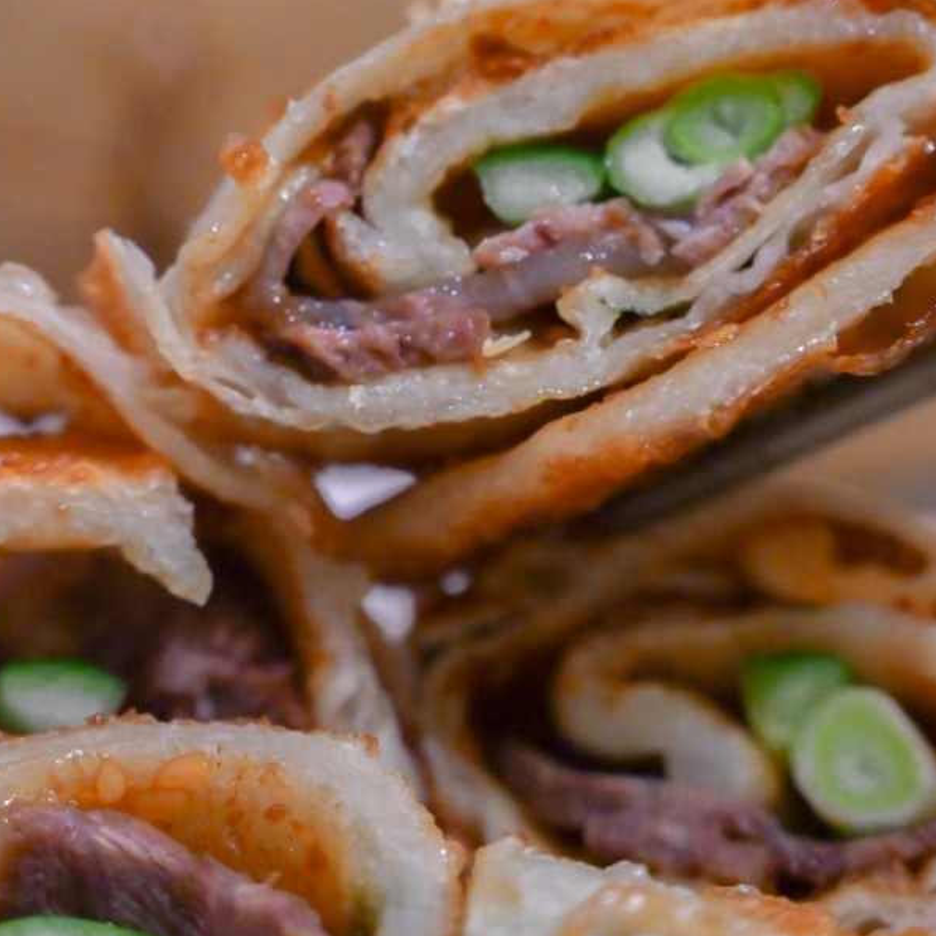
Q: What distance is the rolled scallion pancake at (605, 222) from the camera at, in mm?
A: 149
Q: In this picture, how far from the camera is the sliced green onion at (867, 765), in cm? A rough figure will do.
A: 16
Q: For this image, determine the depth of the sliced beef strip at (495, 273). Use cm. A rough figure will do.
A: 15
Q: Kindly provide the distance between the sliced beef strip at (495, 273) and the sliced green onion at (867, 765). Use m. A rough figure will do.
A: 0.04
